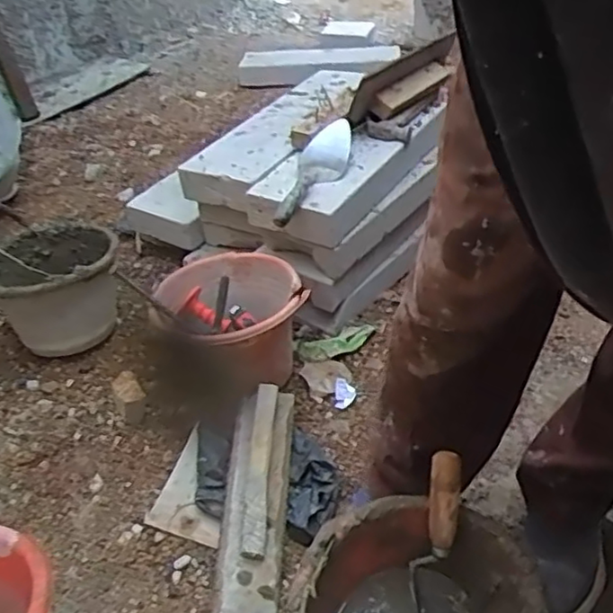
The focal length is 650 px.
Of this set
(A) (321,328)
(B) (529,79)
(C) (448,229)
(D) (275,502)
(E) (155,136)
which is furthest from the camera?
(E) (155,136)

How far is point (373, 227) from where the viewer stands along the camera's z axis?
1328 millimetres

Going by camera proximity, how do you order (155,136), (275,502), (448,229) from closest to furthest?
(448,229)
(275,502)
(155,136)

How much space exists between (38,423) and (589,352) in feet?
3.48

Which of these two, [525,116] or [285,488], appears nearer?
[525,116]

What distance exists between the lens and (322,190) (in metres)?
1.24

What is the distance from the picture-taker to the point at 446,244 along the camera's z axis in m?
0.60

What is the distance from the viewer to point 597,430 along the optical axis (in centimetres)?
78.6

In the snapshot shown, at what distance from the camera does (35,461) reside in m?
1.15

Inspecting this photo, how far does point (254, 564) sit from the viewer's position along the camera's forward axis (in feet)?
3.11

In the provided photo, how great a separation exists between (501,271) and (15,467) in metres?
0.94

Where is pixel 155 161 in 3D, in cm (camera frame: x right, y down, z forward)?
(-49.0, -47.2, 212.1)

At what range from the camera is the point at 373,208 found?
1.30m

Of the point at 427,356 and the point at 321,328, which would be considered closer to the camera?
the point at 427,356

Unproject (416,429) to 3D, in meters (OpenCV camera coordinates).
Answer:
(0.142, 0.159, 0.845)

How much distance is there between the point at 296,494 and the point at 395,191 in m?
0.66

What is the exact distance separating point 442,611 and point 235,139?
104.1 cm

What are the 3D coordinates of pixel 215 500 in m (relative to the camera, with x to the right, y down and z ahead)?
(-0.145, 0.309, 1.030)

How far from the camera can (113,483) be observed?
3.640ft

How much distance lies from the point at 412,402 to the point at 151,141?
5.606 ft

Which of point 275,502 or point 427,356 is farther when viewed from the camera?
point 275,502

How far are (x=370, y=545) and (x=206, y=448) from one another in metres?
0.35

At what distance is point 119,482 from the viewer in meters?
1.11
